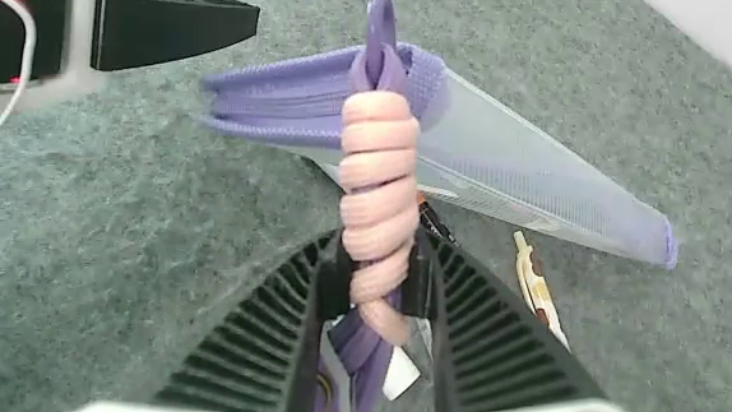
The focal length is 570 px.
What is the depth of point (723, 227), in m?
0.388
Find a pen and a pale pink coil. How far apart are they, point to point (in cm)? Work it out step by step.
Pen: at (528, 265), depth: about 33.3 cm
Pale pink coil: at (380, 129), depth: about 12.2 cm
Gap in the image plane: about 10.4 cm
Depth gap = 33.3 - 12.2 = 21.1 cm
Straight-line distance = sqrt(gap in the image plane^2 + depth gap^2) = sqrt(10.4^2 + 21.1^2) = 23.5 cm
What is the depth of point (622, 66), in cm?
43.5
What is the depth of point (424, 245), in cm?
12.0
